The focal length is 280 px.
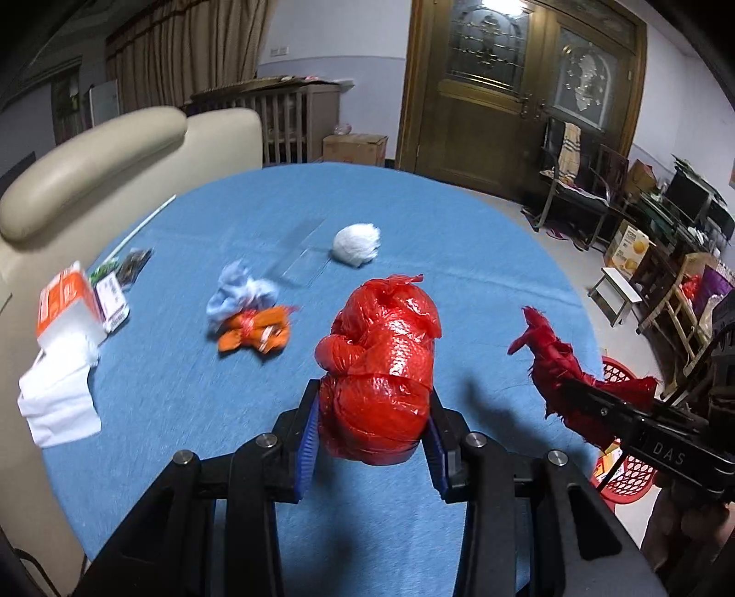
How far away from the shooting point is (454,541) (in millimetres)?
146

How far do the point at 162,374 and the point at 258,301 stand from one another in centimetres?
12.8

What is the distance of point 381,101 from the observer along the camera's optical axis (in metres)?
1.942

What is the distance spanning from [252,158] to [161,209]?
1.451ft

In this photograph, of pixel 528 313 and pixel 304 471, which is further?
pixel 528 313

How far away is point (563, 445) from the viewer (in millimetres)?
194

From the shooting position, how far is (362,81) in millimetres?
1822

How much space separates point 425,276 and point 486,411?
7.28 inches

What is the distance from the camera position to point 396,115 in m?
2.010

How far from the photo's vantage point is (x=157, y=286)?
0.309 meters

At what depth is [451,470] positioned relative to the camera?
0.215 ft

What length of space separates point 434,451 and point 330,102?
2.504m

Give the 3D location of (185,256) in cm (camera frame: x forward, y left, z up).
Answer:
(36.0, 27.5, 9.1)

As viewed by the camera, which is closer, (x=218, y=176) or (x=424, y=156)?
(x=218, y=176)

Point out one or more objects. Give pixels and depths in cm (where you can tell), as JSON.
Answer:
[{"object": "white paper ball", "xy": [356, 243], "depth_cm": 33.4}, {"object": "light blue wad", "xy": [239, 294], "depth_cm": 23.4}, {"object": "beige chair", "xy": [92, 156]}, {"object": "knotted red plastic bag", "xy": [381, 372], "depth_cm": 9.3}, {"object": "orange-white box", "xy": [64, 303]}, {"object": "blue table", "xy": [193, 395], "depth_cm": 21.4}]

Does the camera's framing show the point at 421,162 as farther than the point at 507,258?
Yes

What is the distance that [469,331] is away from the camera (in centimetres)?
28.8

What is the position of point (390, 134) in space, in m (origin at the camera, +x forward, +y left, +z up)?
(2.155, -0.224, 1.628)
